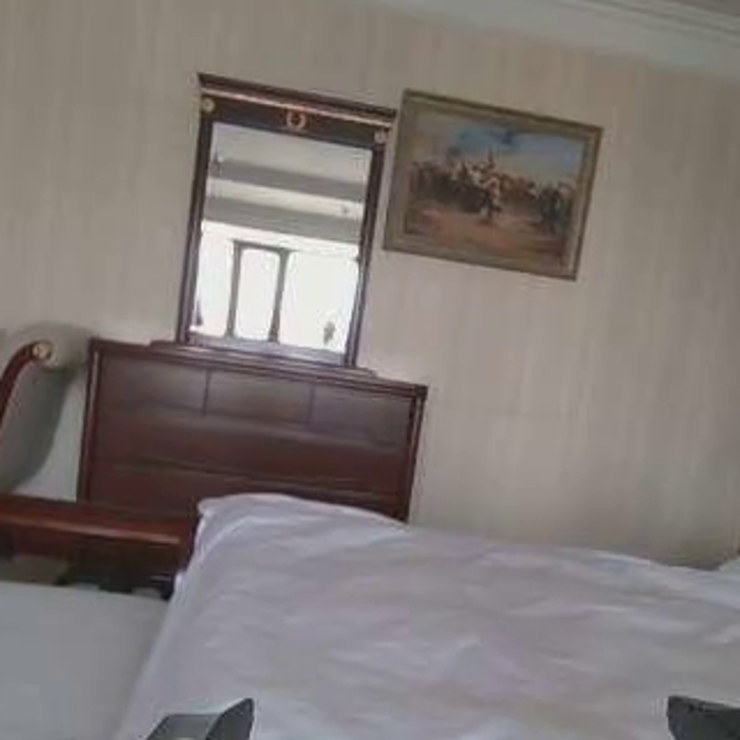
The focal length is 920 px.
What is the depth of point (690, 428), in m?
3.90
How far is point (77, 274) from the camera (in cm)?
344.6
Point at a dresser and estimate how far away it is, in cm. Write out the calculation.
Location: (190, 424)
Edges: (86, 420), (414, 461)
Span in the image = √((414 - 86)² + (461 - 420)²) = 331 px
True span ≈ 113.3 cm
Depth = focal length · true span / span in the image = 920 · 113.3 / 331 = 314.9 cm
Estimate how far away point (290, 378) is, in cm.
316.4
